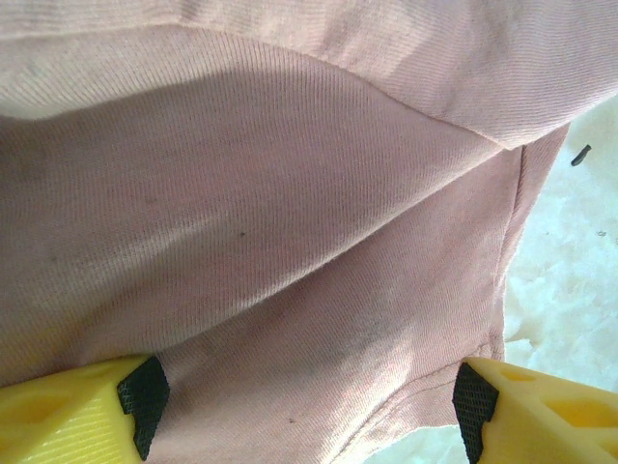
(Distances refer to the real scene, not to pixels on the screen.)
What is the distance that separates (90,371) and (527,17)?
136mm

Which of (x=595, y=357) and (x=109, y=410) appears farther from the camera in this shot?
(x=595, y=357)

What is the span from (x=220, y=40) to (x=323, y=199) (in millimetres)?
41

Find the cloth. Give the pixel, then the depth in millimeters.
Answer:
(290, 241), 91 millimeters

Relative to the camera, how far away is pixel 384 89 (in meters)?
0.094

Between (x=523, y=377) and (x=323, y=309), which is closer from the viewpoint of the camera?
(x=523, y=377)

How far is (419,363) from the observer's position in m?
0.131

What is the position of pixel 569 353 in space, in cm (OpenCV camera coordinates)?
(12.3, 5.4, 17.3)

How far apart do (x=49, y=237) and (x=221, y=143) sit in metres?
0.039

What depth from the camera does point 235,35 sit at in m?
0.075

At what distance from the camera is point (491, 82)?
9.8cm

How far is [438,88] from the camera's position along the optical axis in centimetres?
9.7

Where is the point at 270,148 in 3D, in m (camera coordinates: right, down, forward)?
(-0.007, -0.020, 0.087)

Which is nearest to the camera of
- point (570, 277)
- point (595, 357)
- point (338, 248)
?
point (338, 248)

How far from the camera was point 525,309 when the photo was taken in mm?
149

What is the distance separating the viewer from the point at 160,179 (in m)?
0.079

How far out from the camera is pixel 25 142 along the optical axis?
7.1cm

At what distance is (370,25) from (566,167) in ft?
0.318
